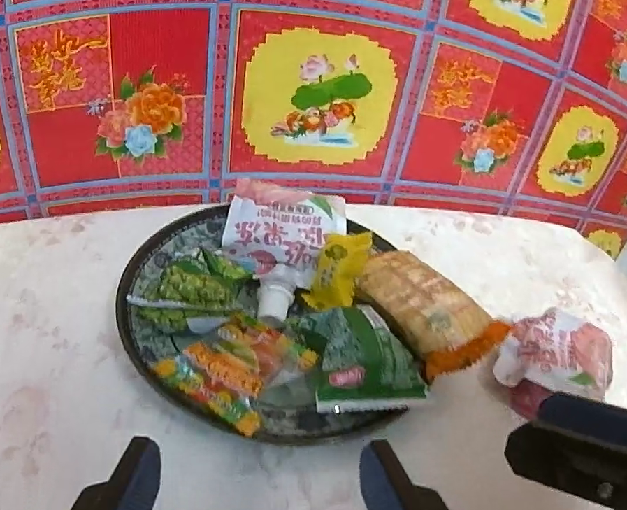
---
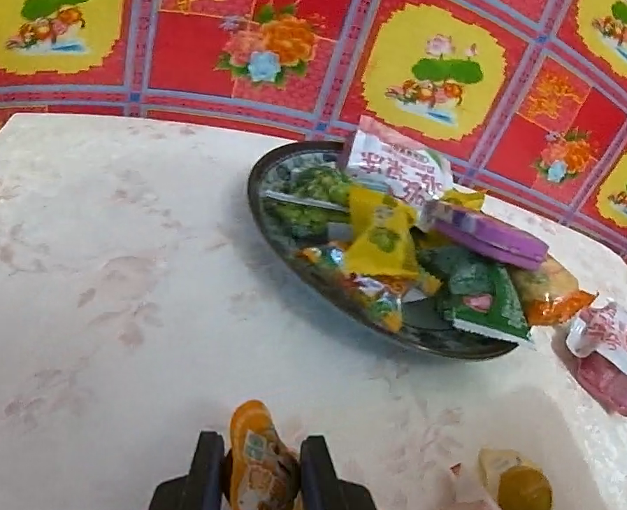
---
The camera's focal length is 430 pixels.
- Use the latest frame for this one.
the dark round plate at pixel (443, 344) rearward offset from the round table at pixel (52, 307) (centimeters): 3.3
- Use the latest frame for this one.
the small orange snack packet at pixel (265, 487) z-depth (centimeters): 9.9
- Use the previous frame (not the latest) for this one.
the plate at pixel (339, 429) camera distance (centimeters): 16.8
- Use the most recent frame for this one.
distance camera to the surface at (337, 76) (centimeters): 31.0
